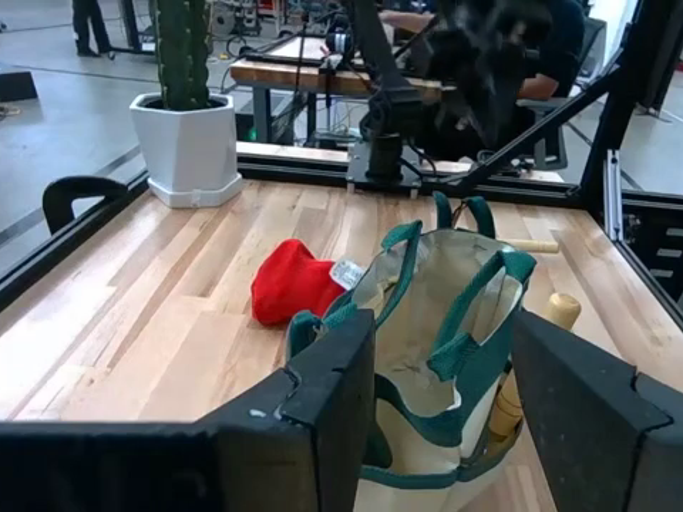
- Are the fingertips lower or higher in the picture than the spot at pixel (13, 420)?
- higher
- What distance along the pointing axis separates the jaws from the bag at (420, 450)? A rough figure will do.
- 0.08 meters
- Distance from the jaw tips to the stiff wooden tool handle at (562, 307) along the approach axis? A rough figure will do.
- 0.11 meters
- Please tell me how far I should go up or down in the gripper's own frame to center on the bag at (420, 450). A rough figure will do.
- down: 0.11 meters
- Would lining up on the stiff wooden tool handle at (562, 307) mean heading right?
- yes
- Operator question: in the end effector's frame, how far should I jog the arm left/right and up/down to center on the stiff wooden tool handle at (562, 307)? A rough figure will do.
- right: 0.07 meters, down: 0.05 meters
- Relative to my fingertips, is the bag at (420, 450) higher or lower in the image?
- lower
